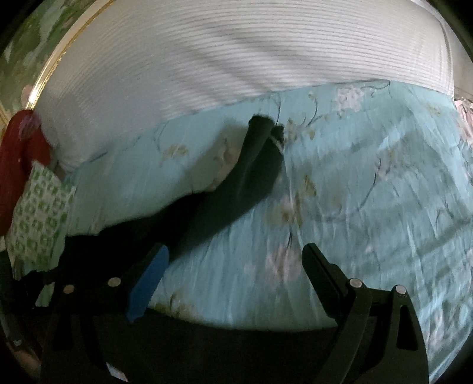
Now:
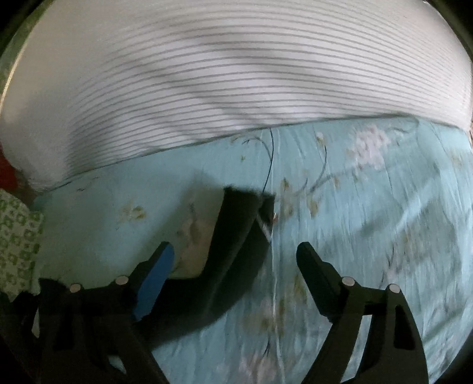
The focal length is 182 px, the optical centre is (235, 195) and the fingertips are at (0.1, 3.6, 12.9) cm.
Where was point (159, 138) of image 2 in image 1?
[197, 103]
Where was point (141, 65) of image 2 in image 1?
[188, 51]
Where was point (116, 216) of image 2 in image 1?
[160, 157]
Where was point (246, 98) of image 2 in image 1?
[260, 72]
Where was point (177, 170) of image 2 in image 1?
[212, 121]
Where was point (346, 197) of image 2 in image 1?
[335, 127]
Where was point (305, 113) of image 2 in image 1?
[300, 82]
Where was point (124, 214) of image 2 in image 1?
[168, 155]
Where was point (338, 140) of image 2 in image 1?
[325, 95]
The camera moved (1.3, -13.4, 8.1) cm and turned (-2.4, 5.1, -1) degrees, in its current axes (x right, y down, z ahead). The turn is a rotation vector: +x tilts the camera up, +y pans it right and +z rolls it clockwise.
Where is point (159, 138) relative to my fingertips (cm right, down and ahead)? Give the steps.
Match in image 1: (197, 103)
Lens distortion: too large to triangulate
Estimated depth: about 26.9 cm
Right of the camera: about -12.5 cm
Down from the camera: about -9.5 cm
Offset = (right, down, depth) - fingertips = (-12.5, -9.5, 26.9) - (0.1, 3.6, 12.9) = (-12.6, -13.1, 14.0) cm
Would closing now pinch that exact spot? no
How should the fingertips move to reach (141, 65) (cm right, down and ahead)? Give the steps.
Match in image 1: (188, 51)
Lens distortion: too large to triangulate
Estimated depth: about 16.6 cm
Right of the camera: about -12.2 cm
Down from the camera: about -16.8 cm
Offset = (right, down, depth) - fingertips = (-12.2, -16.8, 16.6) - (0.1, 3.6, 12.9) = (-12.3, -20.4, 3.7) cm
Would closing now pinch that exact spot? no
